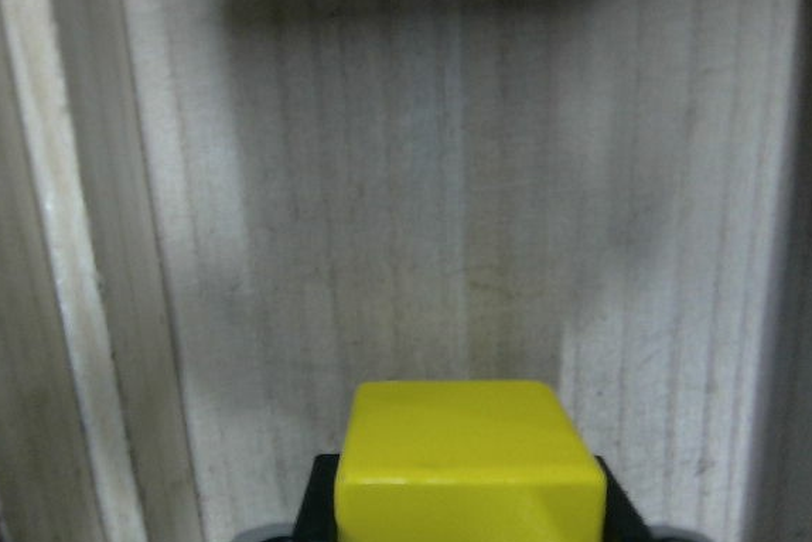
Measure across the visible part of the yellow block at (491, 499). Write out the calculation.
Real size: about 4.8 cm
Opposite edges: (335, 499), (603, 499)
Size in pixels = 603 - 335 = 268 px
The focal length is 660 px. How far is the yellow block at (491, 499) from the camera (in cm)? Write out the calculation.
Distance = focal length * real size / size in pixels = 660 * 4.8 / 268 = 11.8 cm
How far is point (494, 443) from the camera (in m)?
0.129
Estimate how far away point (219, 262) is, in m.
0.163
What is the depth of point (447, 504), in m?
0.119
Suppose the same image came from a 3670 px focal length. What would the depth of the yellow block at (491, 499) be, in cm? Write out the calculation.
Distance = focal length * real size / size in pixels = 3670 * 4.8 / 268 = 65.7 cm
